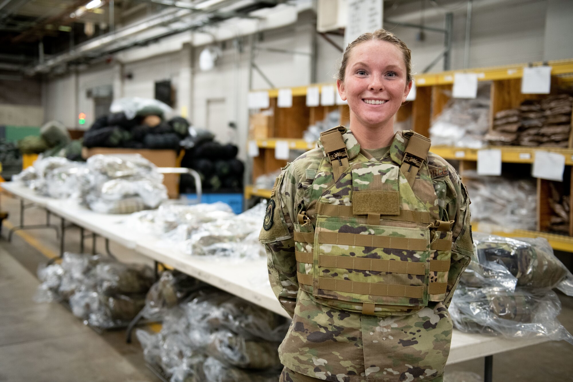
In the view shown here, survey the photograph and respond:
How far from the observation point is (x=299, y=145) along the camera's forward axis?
5.60 meters

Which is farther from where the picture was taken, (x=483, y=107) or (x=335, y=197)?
(x=483, y=107)

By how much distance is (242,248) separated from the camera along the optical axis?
2.51m

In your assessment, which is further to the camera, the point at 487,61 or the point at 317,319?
the point at 487,61

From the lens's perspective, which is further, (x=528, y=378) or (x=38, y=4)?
(x=38, y=4)

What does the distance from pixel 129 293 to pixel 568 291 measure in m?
2.92

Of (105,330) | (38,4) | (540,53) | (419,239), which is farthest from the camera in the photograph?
(38,4)

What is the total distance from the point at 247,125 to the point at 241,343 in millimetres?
6600

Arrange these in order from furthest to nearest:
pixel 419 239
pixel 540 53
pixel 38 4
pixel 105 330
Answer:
pixel 38 4
pixel 540 53
pixel 105 330
pixel 419 239

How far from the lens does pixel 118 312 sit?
11.7 feet

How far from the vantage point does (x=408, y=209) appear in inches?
46.3

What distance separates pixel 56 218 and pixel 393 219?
8.61 m

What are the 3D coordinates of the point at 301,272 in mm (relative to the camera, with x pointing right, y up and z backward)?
(38, -206, -1250)

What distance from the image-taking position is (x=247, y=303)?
2.49 meters

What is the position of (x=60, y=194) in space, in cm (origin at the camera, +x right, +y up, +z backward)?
(-213, -3, -468)

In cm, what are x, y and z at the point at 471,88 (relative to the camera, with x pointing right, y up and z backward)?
(143, 79, -383)

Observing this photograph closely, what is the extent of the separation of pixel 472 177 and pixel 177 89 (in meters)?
8.24

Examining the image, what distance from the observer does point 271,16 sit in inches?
323

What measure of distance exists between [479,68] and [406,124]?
1150 mm

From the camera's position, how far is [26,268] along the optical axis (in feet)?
17.7

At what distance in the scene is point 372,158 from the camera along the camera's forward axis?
1.26 meters

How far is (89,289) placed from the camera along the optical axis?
3785mm

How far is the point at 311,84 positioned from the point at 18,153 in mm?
11480
